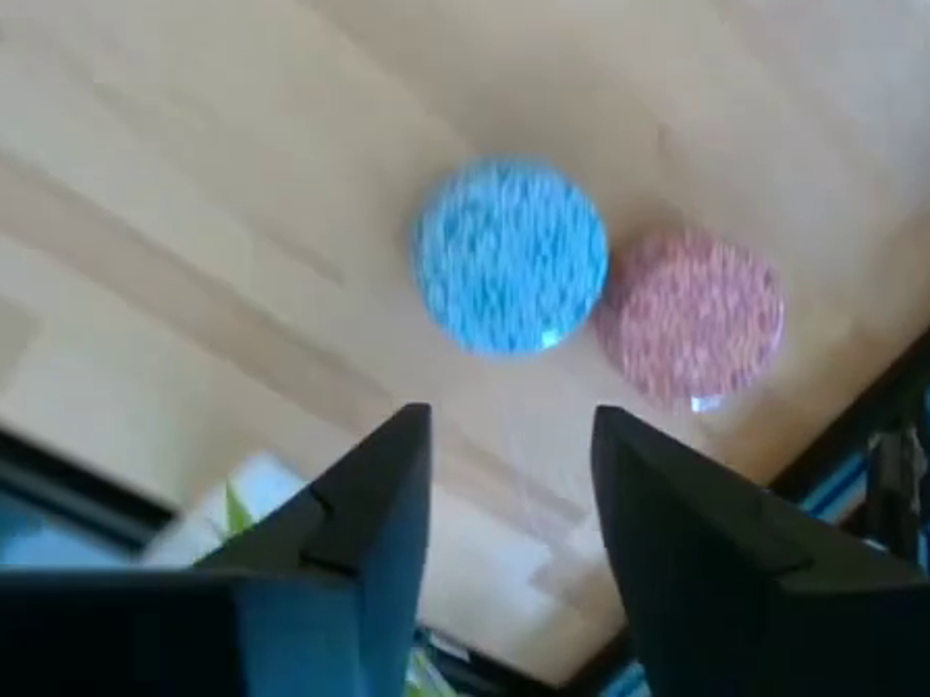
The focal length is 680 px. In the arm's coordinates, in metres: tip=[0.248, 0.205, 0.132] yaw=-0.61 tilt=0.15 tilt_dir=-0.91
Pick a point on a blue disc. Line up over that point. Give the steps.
Blue disc: at (513, 256)
Where the gripper would land: (444, 249)
Offset right in the image ~ 0.022 m
Offset up in the image ~ -0.003 m
Image right, in the arm's axes = (cos(yaw), sin(yaw)) = (cos(-0.61), sin(-0.61)) = (0.820, -0.573)
Image up, in the arm's axes = (-sin(yaw), cos(yaw)) = (0.573, 0.820)
Move = offset right * image right + offset up * image up = 0.022 * (0.820, -0.573) + (-0.003) * (0.573, 0.820) = (0.016, -0.015) m
Goal = tip + move = (0.248, 0.205) + (0.016, -0.015) = (0.264, 0.190) m
Length of the move = sqrt(0.016**2 + (-0.015)**2) = 0.022 m
Lined up before moving (within 0.02 m)? 0.022 >= 0.02, so no
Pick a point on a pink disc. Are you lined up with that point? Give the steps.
Pink disc: at (694, 314)
Where the gripper would land: (444, 249)
Offset right in the image ~ 0.084 m
Offset up in the image ~ -0.026 m
Image right, in the arm's axes = (cos(yaw), sin(yaw)) = (cos(-0.61), sin(-0.61)) = (0.820, -0.573)
Image up, in the arm's axes = (-sin(yaw), cos(yaw)) = (0.573, 0.820)
Move = offset right * image right + offset up * image up = 0.084 * (0.820, -0.573) + (-0.026) * (0.573, 0.820) = (0.054, -0.069) m
Goal = tip + move = (0.248, 0.205) + (0.054, -0.069) = (0.302, 0.136) m
Length of the move = sqrt(0.054**2 + (-0.069)**2) = 0.088 m
Lined up (within 0.02 m)? 0.088 >= 0.02, so no
